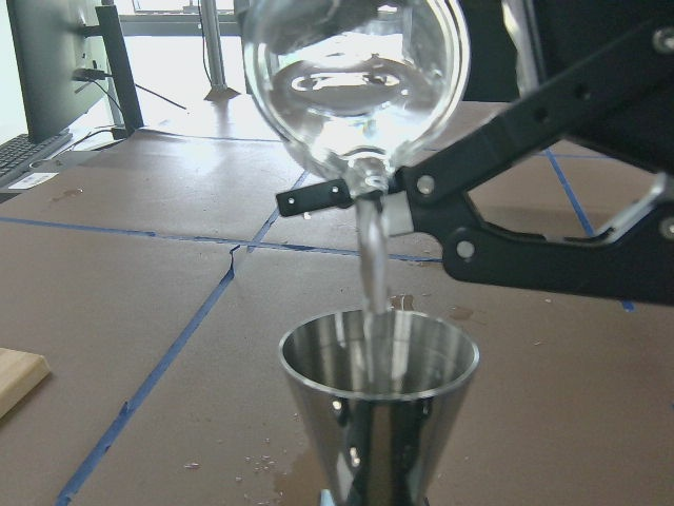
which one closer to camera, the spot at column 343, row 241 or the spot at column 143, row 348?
the spot at column 143, row 348

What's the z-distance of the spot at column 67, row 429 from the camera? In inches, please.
13.8 in

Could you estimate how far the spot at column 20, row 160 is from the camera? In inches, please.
43.5 in

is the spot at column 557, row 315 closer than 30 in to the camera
yes

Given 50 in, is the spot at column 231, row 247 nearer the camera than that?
yes

